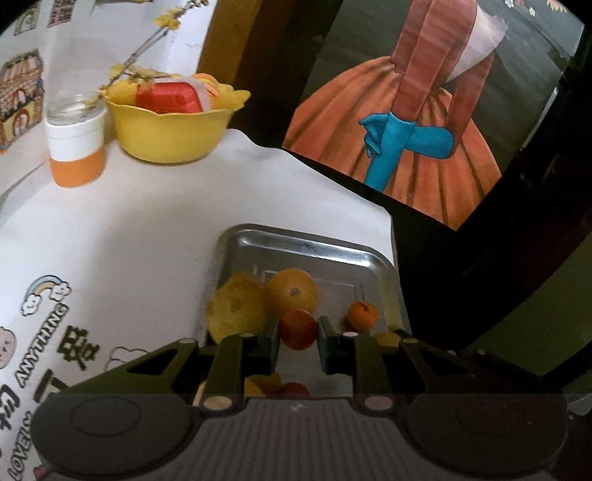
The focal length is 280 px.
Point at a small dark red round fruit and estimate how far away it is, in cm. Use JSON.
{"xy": [299, 328], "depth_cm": 13.9}
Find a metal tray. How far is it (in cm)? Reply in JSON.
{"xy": [348, 273], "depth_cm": 31.0}
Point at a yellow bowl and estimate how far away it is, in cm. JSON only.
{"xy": [152, 137], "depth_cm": 28.2}
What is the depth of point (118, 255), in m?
0.226
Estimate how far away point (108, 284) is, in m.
0.203
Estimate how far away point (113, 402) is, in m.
0.049
